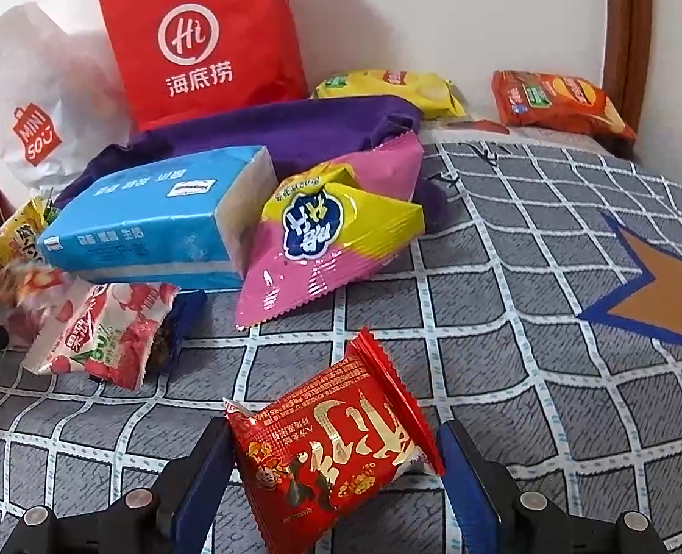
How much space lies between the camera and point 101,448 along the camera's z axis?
12.1 cm

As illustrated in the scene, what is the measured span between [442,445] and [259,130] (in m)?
0.411

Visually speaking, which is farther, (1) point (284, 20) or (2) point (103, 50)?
(2) point (103, 50)

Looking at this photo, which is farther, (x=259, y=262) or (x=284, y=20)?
(x=284, y=20)

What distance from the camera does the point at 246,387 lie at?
0.509 feet

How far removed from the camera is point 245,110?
41.9cm

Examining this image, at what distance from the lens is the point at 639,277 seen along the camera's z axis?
0.575 feet

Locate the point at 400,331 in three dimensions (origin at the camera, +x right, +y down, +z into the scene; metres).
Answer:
(0.027, 0.025, 0.170)

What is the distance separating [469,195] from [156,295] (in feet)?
0.683

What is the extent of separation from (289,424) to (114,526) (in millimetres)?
58

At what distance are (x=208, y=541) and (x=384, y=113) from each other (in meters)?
0.385

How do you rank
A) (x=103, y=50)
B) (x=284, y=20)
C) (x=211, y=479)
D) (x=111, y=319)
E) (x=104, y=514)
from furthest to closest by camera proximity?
(x=103, y=50)
(x=284, y=20)
(x=111, y=319)
(x=211, y=479)
(x=104, y=514)

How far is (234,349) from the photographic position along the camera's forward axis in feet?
0.576

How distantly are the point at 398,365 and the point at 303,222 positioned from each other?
0.080m

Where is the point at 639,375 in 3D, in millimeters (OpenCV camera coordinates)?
(134, 38, 125)

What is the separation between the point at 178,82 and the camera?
1.331 ft

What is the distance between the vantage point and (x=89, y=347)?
144 millimetres

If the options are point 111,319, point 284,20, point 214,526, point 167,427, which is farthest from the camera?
point 284,20

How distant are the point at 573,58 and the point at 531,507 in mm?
601

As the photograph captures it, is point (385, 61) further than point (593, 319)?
Yes

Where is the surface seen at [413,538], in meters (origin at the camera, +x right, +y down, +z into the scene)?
(0.024, 0.081, 0.096)

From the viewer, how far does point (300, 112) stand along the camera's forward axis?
40.7 centimetres

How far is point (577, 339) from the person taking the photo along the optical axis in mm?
148
